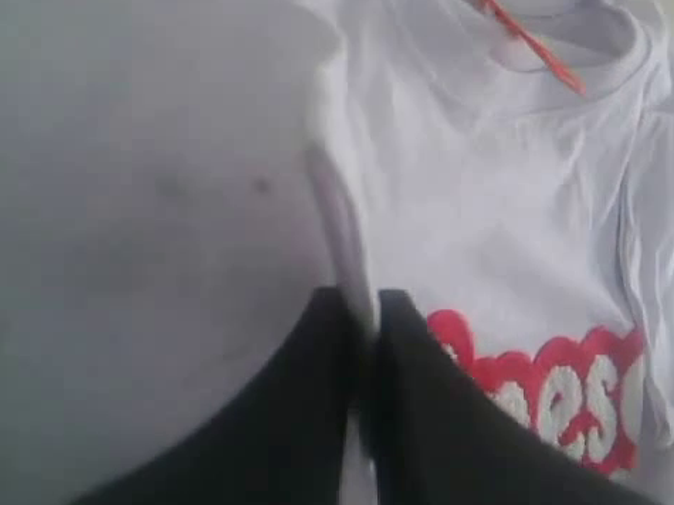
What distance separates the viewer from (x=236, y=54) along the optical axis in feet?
0.49

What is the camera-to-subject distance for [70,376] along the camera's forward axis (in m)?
0.13

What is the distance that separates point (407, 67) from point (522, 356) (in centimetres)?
12.4

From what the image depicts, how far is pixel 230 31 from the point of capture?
0.15 meters

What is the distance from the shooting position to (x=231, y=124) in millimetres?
149

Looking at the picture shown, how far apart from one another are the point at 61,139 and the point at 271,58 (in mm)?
49

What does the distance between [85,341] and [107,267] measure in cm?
1.4

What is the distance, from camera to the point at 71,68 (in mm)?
129

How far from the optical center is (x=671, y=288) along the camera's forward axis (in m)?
0.37

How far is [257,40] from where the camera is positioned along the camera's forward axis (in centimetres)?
15.3

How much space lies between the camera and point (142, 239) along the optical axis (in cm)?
14.2

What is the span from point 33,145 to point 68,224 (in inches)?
0.61

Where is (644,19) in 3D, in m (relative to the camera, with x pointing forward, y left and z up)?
(0.290, -0.134, 0.101)

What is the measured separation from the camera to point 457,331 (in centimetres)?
23.2

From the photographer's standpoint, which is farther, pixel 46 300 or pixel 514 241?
pixel 514 241

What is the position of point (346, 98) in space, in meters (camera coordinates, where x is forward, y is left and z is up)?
(0.182, -0.003, 0.041)

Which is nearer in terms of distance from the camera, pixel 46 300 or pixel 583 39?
pixel 46 300

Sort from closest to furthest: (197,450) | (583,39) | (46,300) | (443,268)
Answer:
(197,450) < (46,300) < (443,268) < (583,39)

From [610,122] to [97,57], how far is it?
9.02 inches

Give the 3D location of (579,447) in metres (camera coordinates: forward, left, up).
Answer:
(0.295, -0.101, -0.080)

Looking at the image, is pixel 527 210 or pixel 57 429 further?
pixel 527 210

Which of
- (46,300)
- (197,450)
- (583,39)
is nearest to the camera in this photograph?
(197,450)

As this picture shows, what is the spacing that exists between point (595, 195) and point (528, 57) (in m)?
0.10
